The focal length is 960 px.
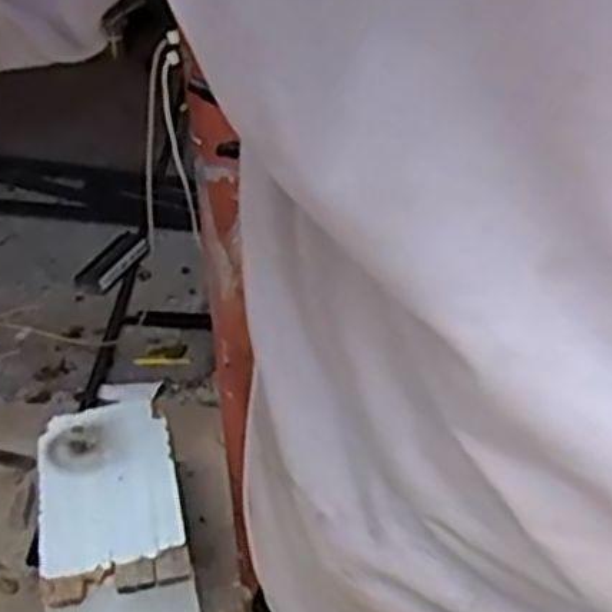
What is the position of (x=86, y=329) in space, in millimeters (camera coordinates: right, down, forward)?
(-496, 53, 2150)

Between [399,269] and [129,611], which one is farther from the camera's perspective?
[129,611]

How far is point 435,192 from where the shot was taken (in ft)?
0.660

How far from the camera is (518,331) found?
22.0 cm

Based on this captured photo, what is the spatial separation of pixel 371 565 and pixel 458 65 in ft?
0.750

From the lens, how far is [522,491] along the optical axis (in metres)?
0.270

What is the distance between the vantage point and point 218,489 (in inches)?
63.84

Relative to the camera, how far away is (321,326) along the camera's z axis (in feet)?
1.176

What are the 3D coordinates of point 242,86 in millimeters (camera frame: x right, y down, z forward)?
(-13, -47, 200)

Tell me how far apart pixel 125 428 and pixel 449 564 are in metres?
1.131

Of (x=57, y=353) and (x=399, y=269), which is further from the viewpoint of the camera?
(x=57, y=353)

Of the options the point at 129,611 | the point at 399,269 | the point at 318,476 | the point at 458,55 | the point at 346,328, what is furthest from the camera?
the point at 129,611

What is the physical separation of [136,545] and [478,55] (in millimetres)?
1159

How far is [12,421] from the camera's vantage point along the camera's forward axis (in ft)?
6.238

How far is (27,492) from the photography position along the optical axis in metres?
1.650

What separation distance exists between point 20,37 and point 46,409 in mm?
1677

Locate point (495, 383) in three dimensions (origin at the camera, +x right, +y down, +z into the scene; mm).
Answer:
(43, 17, 229)

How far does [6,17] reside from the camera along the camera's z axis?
0.273 meters

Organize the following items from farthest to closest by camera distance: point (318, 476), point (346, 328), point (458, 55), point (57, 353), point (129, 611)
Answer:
point (57, 353) → point (129, 611) → point (318, 476) → point (346, 328) → point (458, 55)

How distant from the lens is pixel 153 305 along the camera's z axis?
89.74 inches

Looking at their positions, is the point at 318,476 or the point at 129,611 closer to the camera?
the point at 318,476

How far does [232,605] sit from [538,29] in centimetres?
135.9

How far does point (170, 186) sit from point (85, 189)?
542 mm
